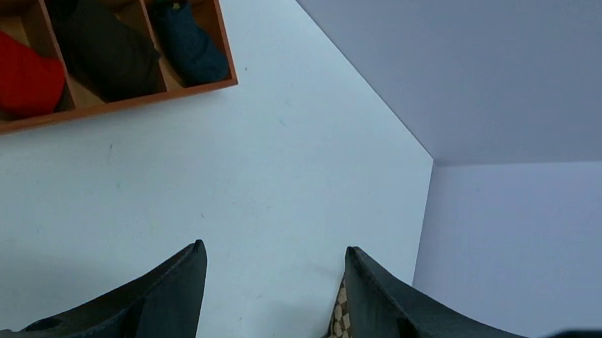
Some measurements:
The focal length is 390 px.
The fingertips would come level with the red roll @ column 22, row 83 after a forward move of 6 inches.
From the hand's current position, the red roll @ column 22, row 83 is to the left.
